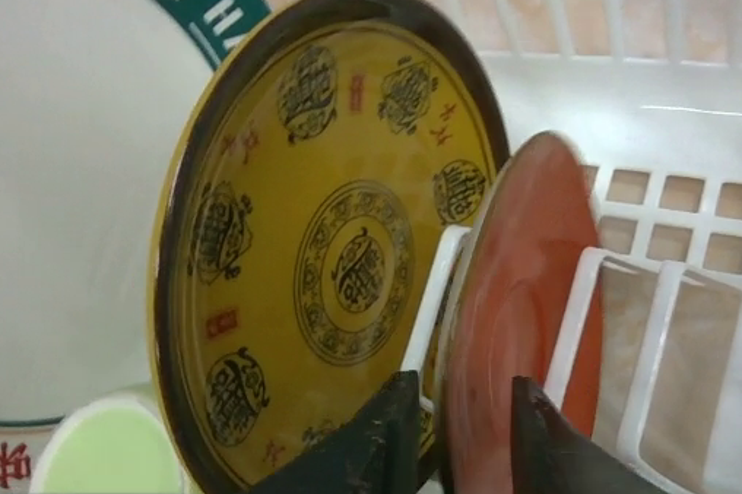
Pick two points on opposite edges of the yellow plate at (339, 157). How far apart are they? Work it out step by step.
Actual span ≈ 12.9 cm
Edges: (183, 459), (419, 0)
Span in pixels = sqrt((419 - 183)^2 + (459 - 0)^2) = 516 px
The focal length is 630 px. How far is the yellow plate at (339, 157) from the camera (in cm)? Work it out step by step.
Distance = focal length * actual span / span in pixels = 630 * 12.9 / 516 = 15.8 cm
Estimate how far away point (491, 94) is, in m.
0.206
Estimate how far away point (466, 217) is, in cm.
22.6
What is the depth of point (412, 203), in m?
0.205
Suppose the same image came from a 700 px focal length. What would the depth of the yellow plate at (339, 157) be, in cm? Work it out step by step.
Distance = focal length * actual span / span in pixels = 700 * 12.9 / 516 = 17.5 cm
